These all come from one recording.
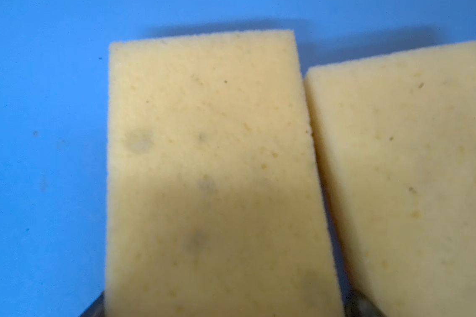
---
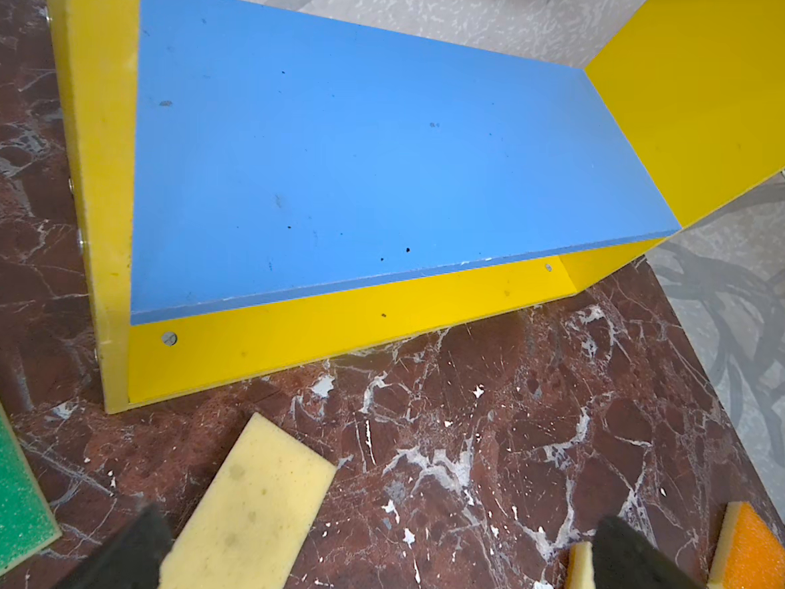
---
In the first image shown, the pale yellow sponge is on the right.
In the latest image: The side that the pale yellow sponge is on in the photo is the left.
